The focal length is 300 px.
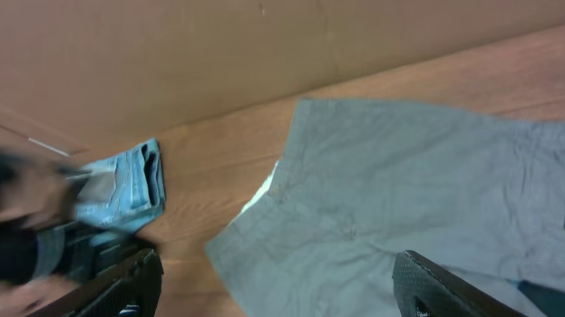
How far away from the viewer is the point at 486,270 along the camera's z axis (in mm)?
450

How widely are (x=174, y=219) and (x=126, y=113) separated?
0.327m

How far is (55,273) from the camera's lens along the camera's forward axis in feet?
0.946

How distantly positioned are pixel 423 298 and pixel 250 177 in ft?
2.012

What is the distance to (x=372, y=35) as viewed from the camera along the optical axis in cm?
61.6

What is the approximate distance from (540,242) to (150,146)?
0.826m

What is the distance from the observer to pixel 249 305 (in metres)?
0.548

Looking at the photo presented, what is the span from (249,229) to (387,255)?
10.80 inches

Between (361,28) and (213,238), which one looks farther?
(213,238)

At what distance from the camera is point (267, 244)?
0.591 meters

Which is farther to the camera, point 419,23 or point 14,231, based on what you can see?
point 419,23

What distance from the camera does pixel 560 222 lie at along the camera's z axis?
0.442 metres

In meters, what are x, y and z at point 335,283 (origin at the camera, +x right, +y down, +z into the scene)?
(0.092, 0.218, 0.516)

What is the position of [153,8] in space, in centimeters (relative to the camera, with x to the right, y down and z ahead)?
(-23.5, -27.4, 52.8)

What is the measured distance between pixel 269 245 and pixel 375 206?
8.62 inches

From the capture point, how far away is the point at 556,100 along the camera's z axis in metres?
0.530

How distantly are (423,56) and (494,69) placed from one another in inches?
5.60

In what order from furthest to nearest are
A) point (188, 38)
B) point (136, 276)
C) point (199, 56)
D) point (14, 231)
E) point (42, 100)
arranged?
point (42, 100), point (199, 56), point (188, 38), point (14, 231), point (136, 276)

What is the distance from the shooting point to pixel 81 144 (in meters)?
0.901

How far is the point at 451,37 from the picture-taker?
0.630 metres

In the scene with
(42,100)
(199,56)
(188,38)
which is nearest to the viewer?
(188,38)

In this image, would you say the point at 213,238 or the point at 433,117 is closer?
the point at 433,117

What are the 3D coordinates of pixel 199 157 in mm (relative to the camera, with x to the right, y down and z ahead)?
(-216, -3, 766)
